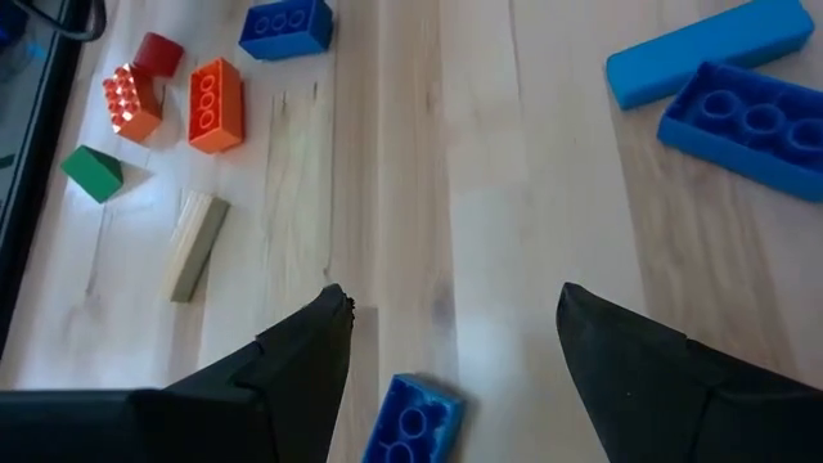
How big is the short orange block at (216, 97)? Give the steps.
Physical size ≈ 7.1 cm
Opposite edges: (216, 59), (216, 152)
Apparent size = 152 - 59 = 93 px
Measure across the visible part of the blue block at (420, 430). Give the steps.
Physical size ≈ 3.6 cm
Opposite edges: (378, 415), (453, 443)
Apparent size = sqrt((453 - 378)^2 + (443 - 415)^2) = 80 px
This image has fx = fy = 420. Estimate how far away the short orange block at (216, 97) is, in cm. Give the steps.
Distance from the camera = focal length * physical size / apparent size = 420 * 7.1 / 93 = 32.1 cm
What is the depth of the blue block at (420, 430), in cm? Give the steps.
Distance from the camera = focal length * physical size / apparent size = 420 * 3.6 / 80 = 18.9 cm
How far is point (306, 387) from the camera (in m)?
0.074
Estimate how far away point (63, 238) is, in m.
0.362
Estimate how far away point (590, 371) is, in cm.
8.9
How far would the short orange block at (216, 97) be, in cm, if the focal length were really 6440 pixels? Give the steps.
Distance from the camera = focal length * physical size / apparent size = 6440 * 7.1 / 93 = 491.7 cm
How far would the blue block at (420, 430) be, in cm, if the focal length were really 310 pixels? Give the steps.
Distance from the camera = focal length * physical size / apparent size = 310 * 3.6 / 80 = 13.9 cm
